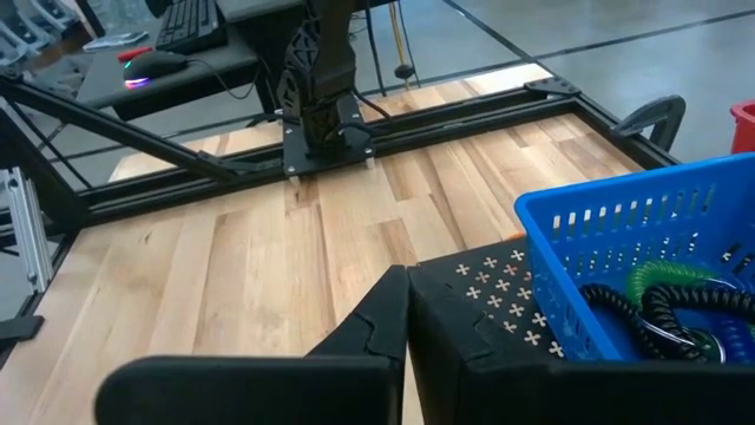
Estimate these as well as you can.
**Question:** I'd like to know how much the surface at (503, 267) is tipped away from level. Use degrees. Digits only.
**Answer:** 1

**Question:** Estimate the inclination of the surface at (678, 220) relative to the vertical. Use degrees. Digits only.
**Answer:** 15

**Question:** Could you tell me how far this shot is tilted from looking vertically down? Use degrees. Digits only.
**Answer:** 48

